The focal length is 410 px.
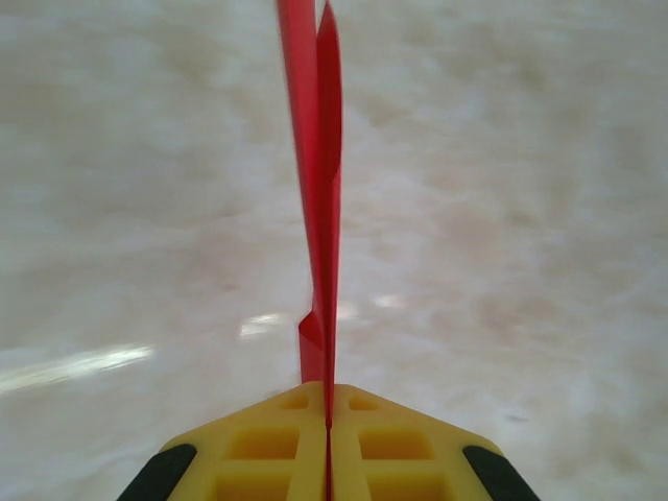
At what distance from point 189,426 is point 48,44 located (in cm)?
22.3

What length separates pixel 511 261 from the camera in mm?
315

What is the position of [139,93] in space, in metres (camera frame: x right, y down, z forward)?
(-0.109, -0.093, 0.236)

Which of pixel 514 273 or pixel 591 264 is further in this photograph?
pixel 591 264

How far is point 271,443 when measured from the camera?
7.2 cm

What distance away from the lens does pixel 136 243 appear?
8.87 inches

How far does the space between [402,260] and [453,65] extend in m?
0.17

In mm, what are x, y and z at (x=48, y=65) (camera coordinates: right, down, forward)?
(-152, -103, 221)

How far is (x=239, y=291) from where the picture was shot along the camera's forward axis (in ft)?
0.79

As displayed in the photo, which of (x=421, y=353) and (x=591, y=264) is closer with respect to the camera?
(x=421, y=353)

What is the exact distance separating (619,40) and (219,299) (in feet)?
1.49

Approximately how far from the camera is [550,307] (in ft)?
1.06

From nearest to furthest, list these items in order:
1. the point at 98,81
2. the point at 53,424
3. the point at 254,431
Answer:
the point at 254,431 → the point at 53,424 → the point at 98,81

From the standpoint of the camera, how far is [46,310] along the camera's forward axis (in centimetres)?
20.7

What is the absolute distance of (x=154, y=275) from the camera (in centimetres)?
22.7

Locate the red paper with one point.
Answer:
[321, 197]

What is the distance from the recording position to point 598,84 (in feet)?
1.25

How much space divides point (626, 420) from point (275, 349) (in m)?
0.30
